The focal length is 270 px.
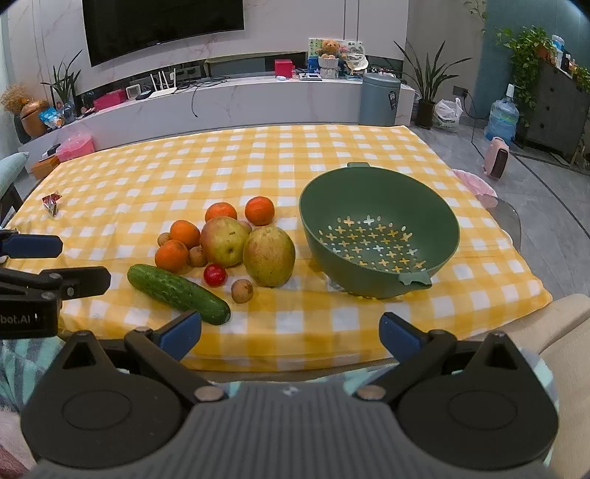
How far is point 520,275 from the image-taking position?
327mm

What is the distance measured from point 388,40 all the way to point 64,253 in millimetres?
2274

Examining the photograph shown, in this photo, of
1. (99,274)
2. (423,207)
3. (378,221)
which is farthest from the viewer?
(378,221)

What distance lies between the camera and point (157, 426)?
1.66 inches

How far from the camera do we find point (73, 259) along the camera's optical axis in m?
0.364

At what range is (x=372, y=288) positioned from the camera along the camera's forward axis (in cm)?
27.5

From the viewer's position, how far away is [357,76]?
5.511 ft

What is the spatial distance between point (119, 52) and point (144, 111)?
0.591 meters

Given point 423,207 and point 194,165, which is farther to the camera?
point 194,165

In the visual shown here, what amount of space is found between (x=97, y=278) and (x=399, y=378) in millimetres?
169

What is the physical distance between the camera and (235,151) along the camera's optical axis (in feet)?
1.958

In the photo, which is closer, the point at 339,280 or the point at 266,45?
the point at 339,280

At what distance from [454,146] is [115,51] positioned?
8.644 ft

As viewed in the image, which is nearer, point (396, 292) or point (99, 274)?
point (99, 274)

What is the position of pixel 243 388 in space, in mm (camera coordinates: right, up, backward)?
(-11, -32, -56)

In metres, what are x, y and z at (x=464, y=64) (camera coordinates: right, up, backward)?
(1.478, 1.572, -1.625)

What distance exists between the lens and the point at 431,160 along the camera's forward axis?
1.897 feet

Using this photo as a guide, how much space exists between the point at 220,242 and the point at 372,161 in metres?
0.393

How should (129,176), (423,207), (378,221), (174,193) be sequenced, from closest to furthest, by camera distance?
1. (423,207)
2. (378,221)
3. (174,193)
4. (129,176)

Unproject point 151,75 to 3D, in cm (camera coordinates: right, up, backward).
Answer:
(-106.7, 130.7, -160.1)

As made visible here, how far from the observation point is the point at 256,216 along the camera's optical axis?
0.394m

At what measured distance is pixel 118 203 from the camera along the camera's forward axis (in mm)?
469

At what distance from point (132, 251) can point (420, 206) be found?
1.420 ft
